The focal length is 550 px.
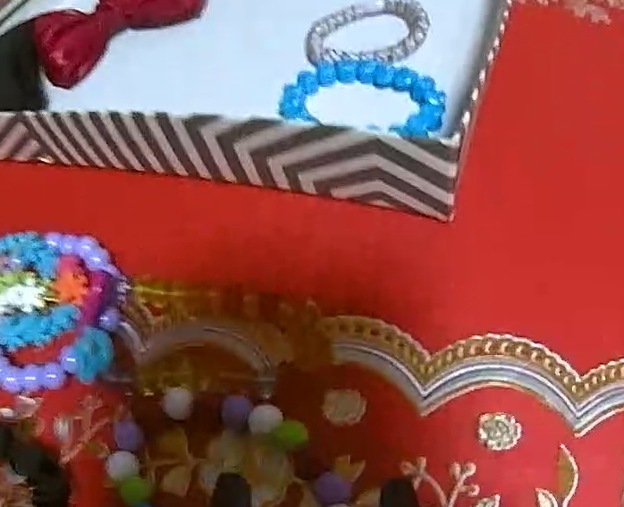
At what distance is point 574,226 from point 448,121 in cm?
6.4

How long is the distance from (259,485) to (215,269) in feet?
0.251

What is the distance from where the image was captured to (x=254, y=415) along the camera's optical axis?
0.146 meters

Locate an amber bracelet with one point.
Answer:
(235, 313)

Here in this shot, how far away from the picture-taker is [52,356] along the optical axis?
174 mm

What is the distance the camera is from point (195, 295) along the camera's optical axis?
0.596ft

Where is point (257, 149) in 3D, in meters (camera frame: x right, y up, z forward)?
(-0.018, 0.036, 0.184)

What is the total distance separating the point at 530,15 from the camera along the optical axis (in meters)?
0.260

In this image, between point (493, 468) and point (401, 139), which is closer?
point (493, 468)

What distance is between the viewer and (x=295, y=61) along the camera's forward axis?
0.251 m

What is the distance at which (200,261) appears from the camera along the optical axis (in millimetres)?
190

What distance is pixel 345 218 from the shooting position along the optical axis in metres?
0.191

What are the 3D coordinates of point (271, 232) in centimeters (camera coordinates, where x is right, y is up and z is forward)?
(-1.4, 0.7, 19.2)

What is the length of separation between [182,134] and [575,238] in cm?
14.0

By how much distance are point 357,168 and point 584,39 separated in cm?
16.5

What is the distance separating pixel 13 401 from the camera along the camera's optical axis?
0.554 ft

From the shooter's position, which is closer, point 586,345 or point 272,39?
point 586,345

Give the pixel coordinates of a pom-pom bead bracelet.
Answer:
(298, 434)

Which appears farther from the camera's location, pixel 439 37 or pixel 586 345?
pixel 439 37
